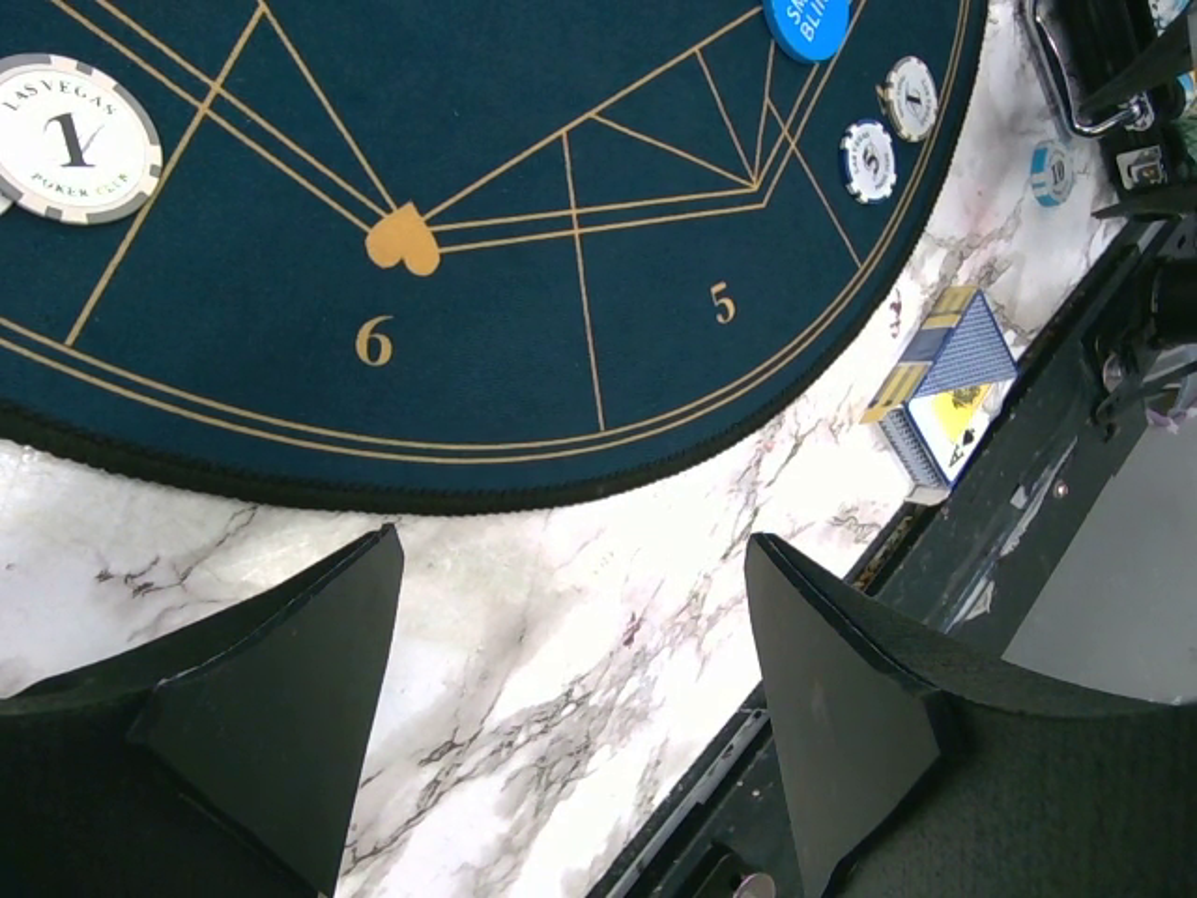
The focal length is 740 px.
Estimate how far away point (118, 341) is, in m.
0.194
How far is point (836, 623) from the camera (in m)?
0.095
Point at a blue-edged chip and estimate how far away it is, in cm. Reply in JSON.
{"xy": [808, 28], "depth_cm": 31.8}
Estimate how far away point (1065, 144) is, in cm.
46.6
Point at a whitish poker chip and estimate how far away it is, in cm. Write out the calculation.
Position in the image: (81, 148)
Opposite edges: (81, 62), (81, 223)
Size in the image = 223 - 62 = 161 px
Real size ≈ 4.0 cm
Distance from the camera = focal length * real size / size in the image = 740 * 4.0 / 161 = 18.4 cm
